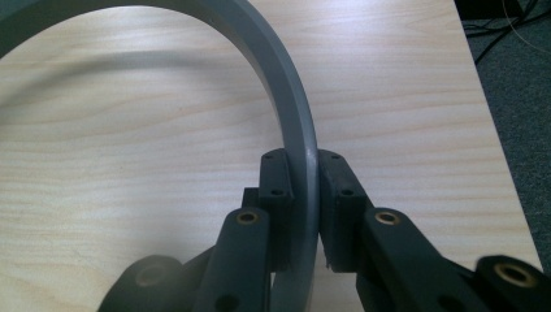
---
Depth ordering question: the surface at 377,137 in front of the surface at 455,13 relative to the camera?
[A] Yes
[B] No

A

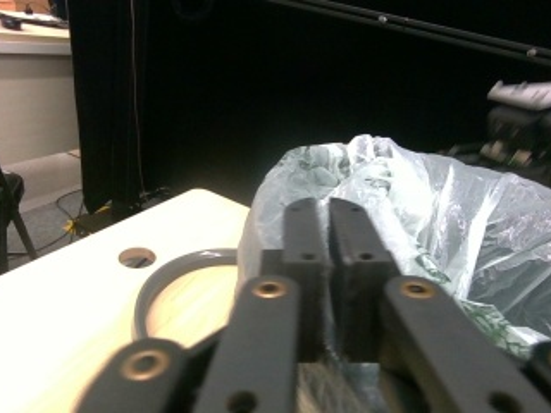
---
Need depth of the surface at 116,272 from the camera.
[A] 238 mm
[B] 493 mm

B

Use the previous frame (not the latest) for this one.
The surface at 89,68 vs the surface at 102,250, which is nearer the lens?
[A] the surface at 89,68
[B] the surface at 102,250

B

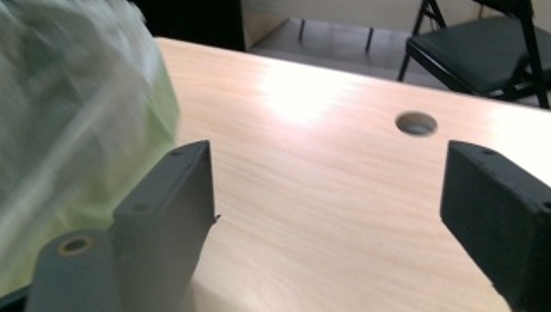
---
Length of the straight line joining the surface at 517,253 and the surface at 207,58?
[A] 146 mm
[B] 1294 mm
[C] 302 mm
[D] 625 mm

D

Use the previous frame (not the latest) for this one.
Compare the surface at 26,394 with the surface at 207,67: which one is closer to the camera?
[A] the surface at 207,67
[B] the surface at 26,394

B

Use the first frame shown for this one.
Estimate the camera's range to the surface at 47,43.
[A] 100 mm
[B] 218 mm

B

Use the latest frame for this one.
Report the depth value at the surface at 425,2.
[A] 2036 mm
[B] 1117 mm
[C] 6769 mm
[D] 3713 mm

B

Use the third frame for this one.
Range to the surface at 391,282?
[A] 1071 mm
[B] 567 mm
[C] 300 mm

C

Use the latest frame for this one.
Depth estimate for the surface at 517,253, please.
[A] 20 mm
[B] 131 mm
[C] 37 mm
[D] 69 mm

D

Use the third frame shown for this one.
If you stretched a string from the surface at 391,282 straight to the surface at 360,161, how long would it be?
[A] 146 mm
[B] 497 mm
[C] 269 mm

A

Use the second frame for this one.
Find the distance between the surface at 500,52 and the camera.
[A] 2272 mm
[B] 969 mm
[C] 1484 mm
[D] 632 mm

B

